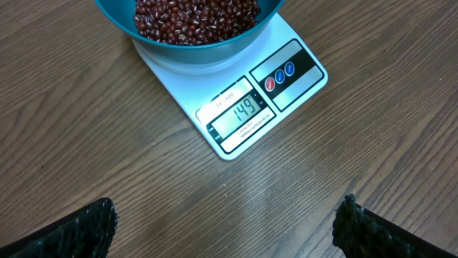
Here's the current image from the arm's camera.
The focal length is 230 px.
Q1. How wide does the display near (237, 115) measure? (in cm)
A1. ~2.1 centimeters.

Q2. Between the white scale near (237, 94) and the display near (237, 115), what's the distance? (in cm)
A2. ~2.2 centimeters.

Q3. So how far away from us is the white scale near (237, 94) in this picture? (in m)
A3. ~0.247 meters.

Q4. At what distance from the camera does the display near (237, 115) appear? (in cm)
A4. ~24.4 centimeters.

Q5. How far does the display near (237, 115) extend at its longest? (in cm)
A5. ~5.1 centimeters.

